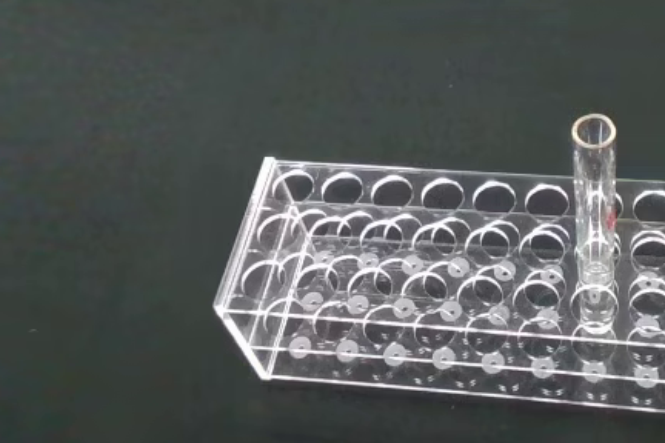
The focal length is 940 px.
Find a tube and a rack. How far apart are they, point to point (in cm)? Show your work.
Tube: at (596, 209), depth ≈ 37.4 cm
Rack: at (514, 294), depth ≈ 44.5 cm
Gap in the image plane ≈ 5.5 cm
Depth gap = 44.5 - 37.4 = 7.1 cm
Straight-line distance = √(gap in the image plane² + depth gap²) = √(5.5² + 7.1²) = 9.0 cm
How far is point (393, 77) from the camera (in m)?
0.572
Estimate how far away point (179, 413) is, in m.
0.452
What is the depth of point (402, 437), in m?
0.434
